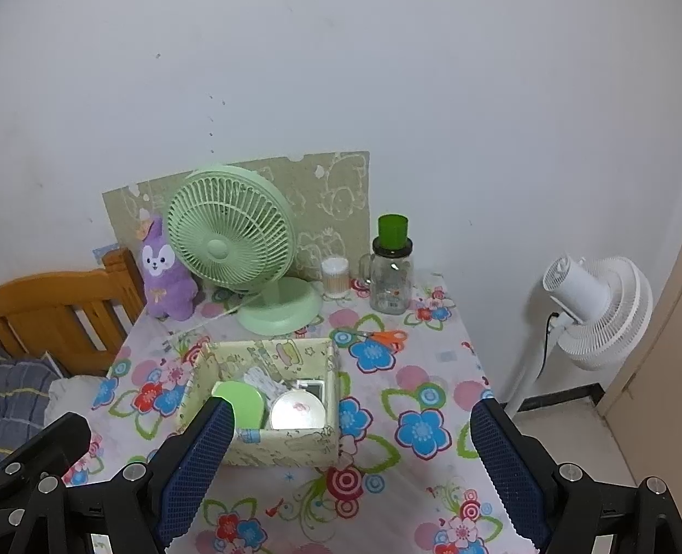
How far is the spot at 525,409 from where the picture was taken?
118.2cm
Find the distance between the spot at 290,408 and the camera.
40.7cm
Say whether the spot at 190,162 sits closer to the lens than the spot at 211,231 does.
No
